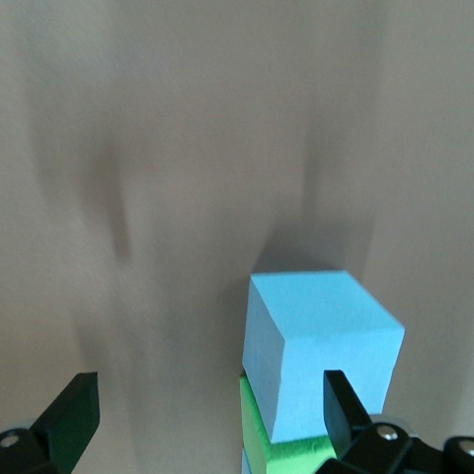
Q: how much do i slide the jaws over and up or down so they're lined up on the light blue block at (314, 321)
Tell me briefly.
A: Shift it 45mm right and 23mm up.
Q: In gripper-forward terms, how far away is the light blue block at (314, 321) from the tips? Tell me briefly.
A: 6mm.
